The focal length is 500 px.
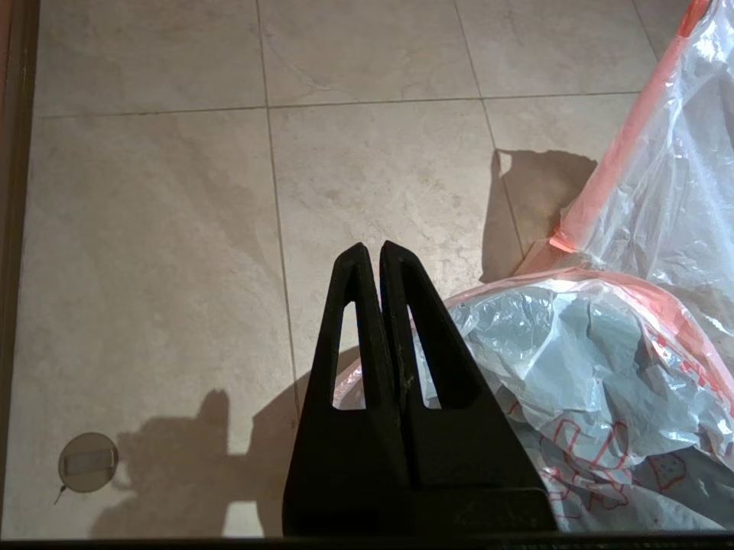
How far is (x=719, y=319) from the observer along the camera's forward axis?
492 mm

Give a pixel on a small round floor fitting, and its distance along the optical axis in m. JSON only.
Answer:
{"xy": [88, 461], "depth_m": 0.497}

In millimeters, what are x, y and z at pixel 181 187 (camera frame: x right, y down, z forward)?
(-242, -113, 630)

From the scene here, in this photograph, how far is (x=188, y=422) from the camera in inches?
20.79

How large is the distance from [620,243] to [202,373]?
1.471ft

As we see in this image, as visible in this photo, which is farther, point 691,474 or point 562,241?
point 562,241

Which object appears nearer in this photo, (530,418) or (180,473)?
(530,418)

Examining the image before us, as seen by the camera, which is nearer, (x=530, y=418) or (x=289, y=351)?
(x=530, y=418)

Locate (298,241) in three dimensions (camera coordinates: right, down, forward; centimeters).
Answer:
(-8.9, -4.1, 63.0)

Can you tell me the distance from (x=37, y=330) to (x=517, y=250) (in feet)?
1.959

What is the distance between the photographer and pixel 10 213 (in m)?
0.552

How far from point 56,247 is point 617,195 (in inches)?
23.92

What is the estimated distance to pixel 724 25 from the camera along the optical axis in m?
0.402

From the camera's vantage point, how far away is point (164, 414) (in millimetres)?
527

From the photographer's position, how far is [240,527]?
19.69 inches

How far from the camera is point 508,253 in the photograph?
2.199 feet

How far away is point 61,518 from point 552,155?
76.4 cm

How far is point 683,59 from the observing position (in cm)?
40.6
